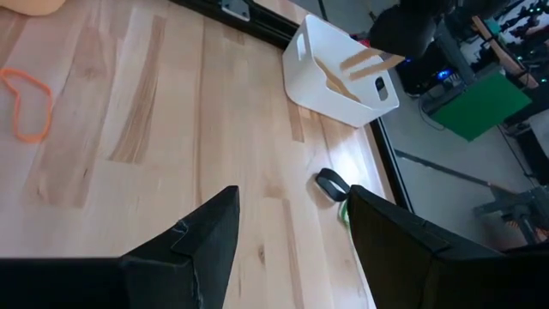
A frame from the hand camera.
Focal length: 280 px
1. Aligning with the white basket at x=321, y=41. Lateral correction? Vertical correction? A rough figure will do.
Roughly 74 millimeters to the right and 69 millimeters up.
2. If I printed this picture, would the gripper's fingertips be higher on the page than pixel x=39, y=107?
No.
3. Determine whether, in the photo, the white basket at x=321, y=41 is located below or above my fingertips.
The white basket at x=321, y=41 appears above the fingertips in the photo.
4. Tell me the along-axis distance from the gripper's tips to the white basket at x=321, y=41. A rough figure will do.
Roughly 427 millimeters ahead of the tips.
